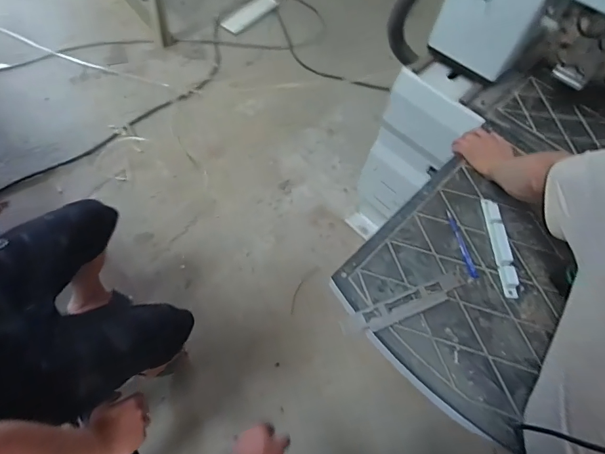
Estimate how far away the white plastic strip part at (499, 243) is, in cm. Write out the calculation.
Edges: (489, 199), (514, 299)
True span ≈ 20.3 cm
Span in pixels = √((514 − 489)² + (299 − 199)²) = 103 px
Focal length ≈ 400 px
Depth = focal length × true span ÷ span in pixels = 400 × 20.3 ÷ 103 = 78.8 cm
